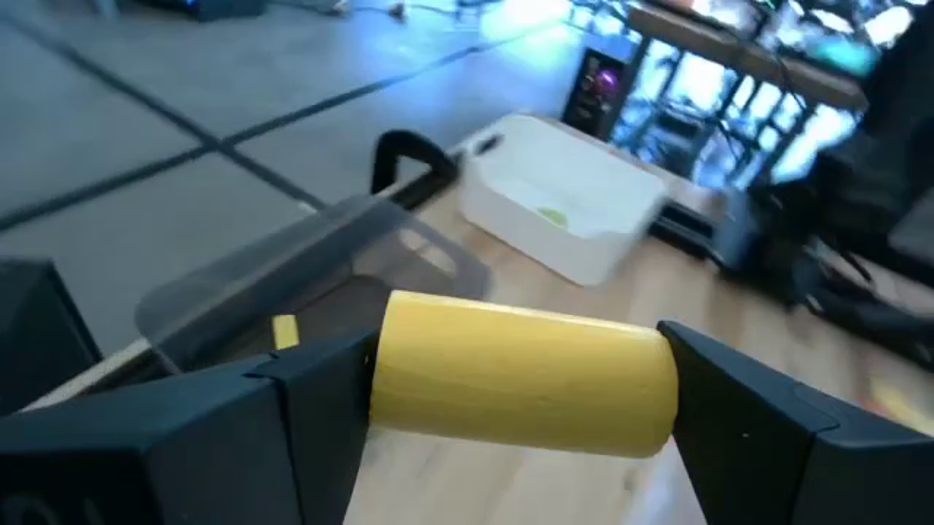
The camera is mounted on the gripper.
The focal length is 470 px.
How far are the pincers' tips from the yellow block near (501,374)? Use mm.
roughly 18 mm

